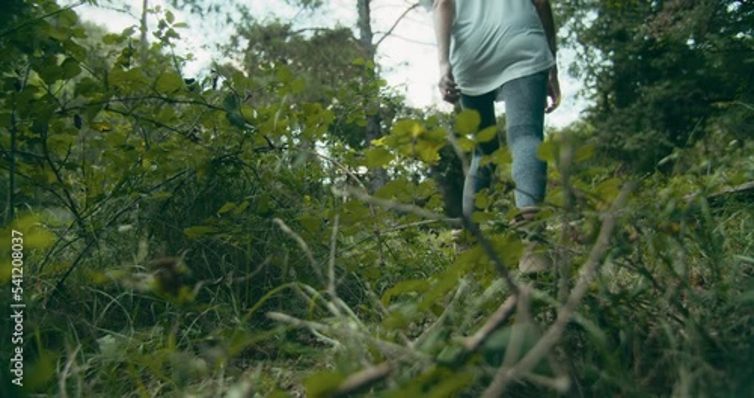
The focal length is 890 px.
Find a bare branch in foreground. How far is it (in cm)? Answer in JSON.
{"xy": [490, 324], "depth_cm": 206.0}
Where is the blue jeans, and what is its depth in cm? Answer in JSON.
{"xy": [517, 140], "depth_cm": 376.2}
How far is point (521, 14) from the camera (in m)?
3.962
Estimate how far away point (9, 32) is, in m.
3.057
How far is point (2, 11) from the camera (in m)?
3.052
